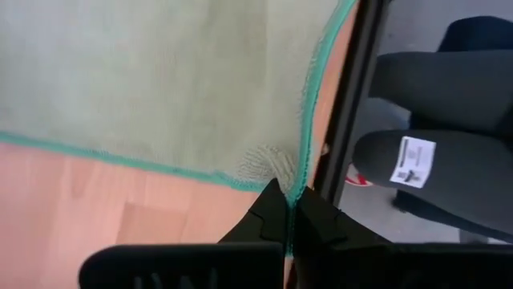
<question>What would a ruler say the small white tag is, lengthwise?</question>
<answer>3.8 in, roughly.</answer>
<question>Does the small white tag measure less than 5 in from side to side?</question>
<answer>yes</answer>
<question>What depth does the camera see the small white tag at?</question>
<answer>The camera is 20.3 in from the small white tag.</answer>
